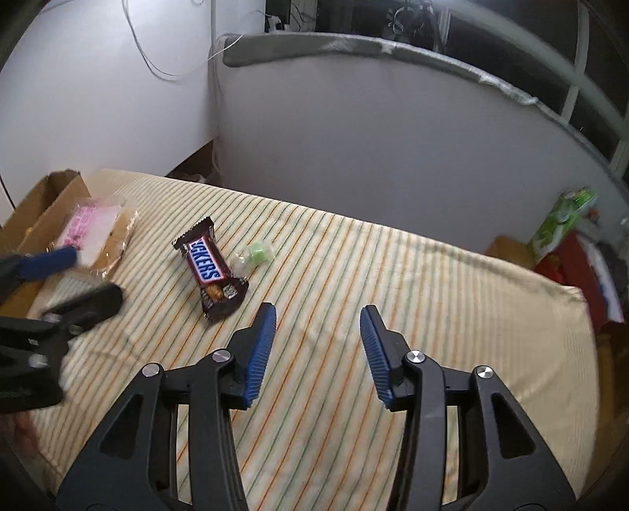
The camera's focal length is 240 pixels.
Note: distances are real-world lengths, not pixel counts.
A straight line from point (x=144, y=202) to point (x=287, y=104) would be 0.47 m long.
Checking point (x=478, y=348) against point (x=495, y=195), the farther from the camera turns out to be point (x=495, y=195).
Seen from the camera, point (x=126, y=274) lies at a depth of 0.17 m.
Point (x=397, y=240) has a depth from the camera of 0.22 m.
Point (x=478, y=348) and point (x=495, y=195) sit about 0.60 m from each other.
In camera coordinates, point (x=144, y=202) has a depth of 0.24 m.
The z-distance from the camera to point (x=287, y=104) is 0.55 m.
